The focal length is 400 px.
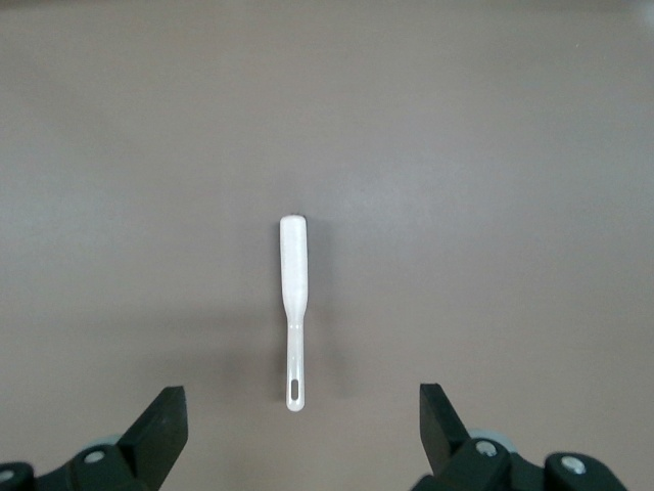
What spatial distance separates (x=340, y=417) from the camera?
634mm

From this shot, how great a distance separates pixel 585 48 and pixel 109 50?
0.759 meters

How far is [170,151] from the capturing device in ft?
2.051

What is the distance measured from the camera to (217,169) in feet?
2.054

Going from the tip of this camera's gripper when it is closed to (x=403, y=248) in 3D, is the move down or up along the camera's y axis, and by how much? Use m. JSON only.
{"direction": "up", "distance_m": 0.058}

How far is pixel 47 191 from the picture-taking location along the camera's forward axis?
24.60 inches

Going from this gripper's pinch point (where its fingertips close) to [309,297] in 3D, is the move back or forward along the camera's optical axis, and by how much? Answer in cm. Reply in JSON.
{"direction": "forward", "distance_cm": 46.7}

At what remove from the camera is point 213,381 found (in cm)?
63.1

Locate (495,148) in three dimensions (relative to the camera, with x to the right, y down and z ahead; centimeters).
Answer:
(26.4, -15.7, 62.9)

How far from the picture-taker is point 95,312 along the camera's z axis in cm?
62.8

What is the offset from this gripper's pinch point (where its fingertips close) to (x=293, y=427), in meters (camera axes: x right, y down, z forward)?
(-0.047, 0.229, 0.469)

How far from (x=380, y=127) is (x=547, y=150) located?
0.270 m

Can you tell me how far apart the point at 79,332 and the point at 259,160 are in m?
0.399

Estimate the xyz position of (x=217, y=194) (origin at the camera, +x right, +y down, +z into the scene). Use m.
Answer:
(-0.178, -0.083, 0.627)

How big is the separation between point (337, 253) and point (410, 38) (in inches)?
14.22

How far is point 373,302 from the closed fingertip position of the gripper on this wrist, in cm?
47.5

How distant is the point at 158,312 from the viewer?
629 mm

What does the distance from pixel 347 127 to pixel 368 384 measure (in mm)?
411

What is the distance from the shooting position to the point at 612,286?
2.078 ft

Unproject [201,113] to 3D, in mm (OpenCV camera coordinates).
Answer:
(-203, -212, 625)

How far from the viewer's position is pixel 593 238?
632 mm

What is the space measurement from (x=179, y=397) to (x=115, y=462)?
38 millimetres
